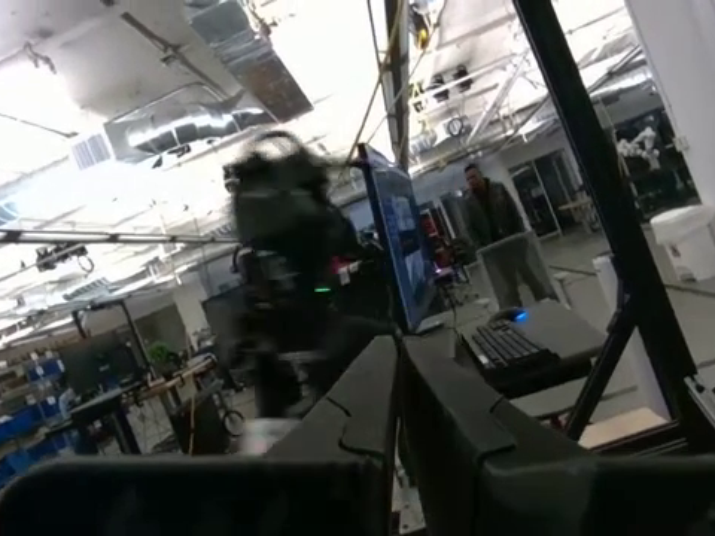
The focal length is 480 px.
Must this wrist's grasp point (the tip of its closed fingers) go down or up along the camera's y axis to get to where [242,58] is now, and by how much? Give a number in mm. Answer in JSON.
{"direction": "up", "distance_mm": 1469}

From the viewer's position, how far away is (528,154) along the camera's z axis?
5254 millimetres

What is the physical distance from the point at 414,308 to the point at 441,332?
0.779 ft

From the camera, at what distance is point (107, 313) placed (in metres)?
5.156

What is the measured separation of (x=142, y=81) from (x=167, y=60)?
0.899 feet

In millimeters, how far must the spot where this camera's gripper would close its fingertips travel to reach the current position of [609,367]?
659

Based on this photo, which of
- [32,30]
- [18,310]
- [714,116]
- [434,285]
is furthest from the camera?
[18,310]

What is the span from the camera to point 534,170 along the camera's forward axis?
17.150 feet

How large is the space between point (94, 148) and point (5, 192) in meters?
0.832

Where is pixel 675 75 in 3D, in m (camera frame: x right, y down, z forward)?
(2.452, -1.488, 3.713)

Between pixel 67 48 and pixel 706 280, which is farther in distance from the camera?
pixel 706 280

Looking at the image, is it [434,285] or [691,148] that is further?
[691,148]

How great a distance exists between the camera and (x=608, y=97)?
5049mm

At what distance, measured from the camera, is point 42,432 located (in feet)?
16.303

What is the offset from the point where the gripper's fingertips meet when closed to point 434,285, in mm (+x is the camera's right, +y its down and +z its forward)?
(232, 34, 1416)

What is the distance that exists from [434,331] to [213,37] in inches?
101.42

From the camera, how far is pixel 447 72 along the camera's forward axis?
5301 mm

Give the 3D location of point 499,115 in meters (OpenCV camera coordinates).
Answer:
(1.562, -1.678, 5.314)

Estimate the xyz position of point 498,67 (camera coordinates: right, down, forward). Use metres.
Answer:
(1.545, -2.202, 5.310)

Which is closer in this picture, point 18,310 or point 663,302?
point 663,302

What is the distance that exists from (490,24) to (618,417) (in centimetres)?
480.5

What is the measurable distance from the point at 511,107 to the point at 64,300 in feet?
17.256

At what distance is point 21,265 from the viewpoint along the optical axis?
498.6cm

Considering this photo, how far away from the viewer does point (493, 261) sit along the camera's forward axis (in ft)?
11.831

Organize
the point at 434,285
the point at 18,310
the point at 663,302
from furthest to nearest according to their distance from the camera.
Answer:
the point at 18,310 > the point at 434,285 > the point at 663,302

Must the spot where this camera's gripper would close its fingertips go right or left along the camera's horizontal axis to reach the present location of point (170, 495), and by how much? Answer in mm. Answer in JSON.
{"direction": "left", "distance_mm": 23}

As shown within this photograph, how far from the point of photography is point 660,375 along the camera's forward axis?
65.8cm
